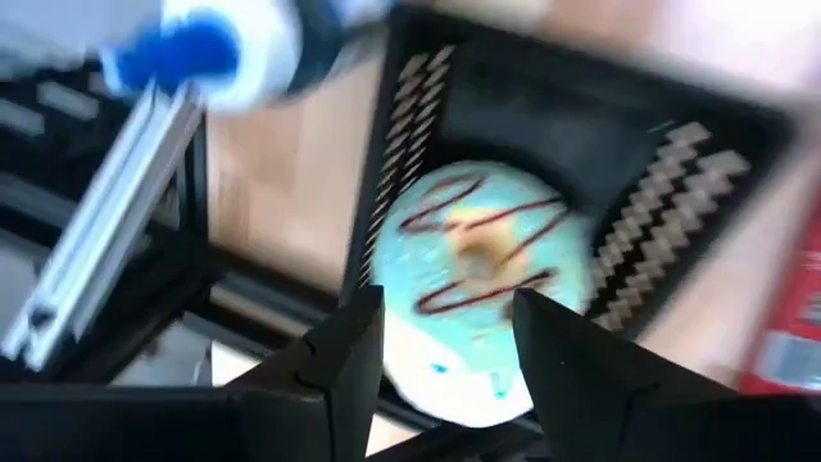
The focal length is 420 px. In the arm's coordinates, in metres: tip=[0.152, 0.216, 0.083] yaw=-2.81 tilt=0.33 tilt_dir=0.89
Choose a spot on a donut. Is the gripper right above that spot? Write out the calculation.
Donut: pixel (482, 236)
Spot straight below the gripper: (480, 217)
Error right in the image ≈ 0.002 m
Error up in the image ≈ -0.007 m
Image right, in the arm's axes = (cos(yaw), sin(yaw)) = (cos(-2.81), sin(-2.81)) = (-0.946, -0.326)
Image up, in the arm's axes = (-sin(yaw), cos(yaw)) = (0.326, -0.946)
Move = error right · image right + error up · image up = 0.002 · (-0.946, -0.326) + (-0.007) · (0.326, -0.946) = (-0.004, 0.006) m
New position = tip + move = (0.152, 0.216) + (-0.004, 0.006) = (0.148, 0.222) m
Distance to move = √((-0.004)² + 0.006²) = 0.007 m
Lined up (within 0.02 m)? 0.007 < 0.02, so yes
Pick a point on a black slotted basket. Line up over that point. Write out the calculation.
Black slotted basket: pixel (639, 141)
Spot straight below the gripper: (480, 217)
Error right in the image ≈ 0.055 m
Error up in the image ≈ 0.019 m
Image right, in the arm's axes = (cos(yaw), sin(yaw)) = (cos(-2.81), sin(-2.81)) = (-0.946, -0.326)
Image up, in the arm's axes = (-sin(yaw), cos(yaw)) = (0.326, -0.946)
Move = error right · image right + error up · image up = 0.055 · (-0.946, -0.326) + 0.019 · (0.326, -0.946) = (-0.046, -0.036) m
New position = tip + move = (0.152, 0.216) + (-0.046, -0.036) = (0.106, 0.180) m
Distance to move = √((-0.046)² + (-0.036)²) = 0.058 m
Lined up before moving (within 0.02 m)? 0.058 ≥ 0.02, so no
